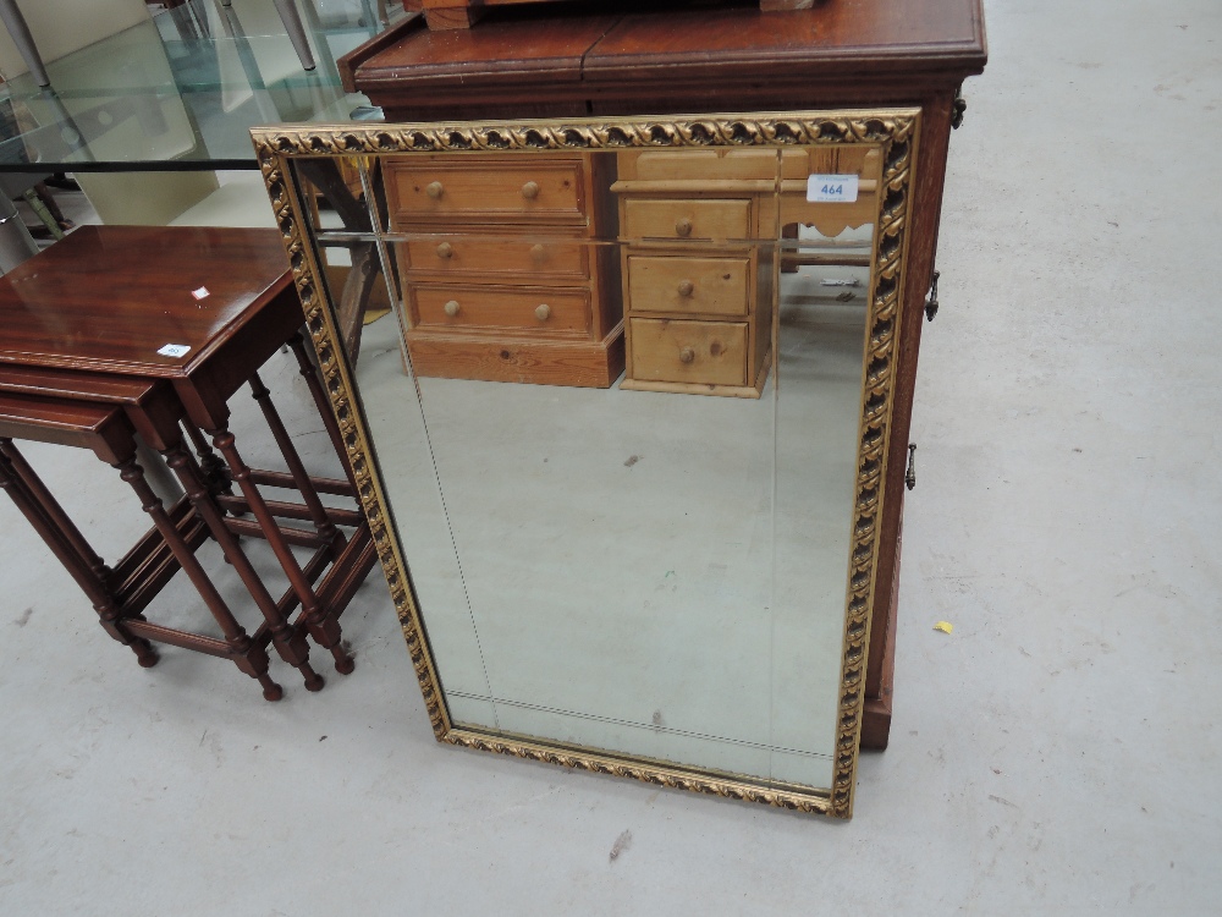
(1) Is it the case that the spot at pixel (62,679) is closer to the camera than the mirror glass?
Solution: Nope
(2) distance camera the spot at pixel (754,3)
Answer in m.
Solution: 1.33 m
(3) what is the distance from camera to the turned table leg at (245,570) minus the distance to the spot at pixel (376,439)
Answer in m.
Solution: 0.31 m
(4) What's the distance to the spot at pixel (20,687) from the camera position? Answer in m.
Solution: 2.06 m
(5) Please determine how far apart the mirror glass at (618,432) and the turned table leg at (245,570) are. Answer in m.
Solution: 0.71 m
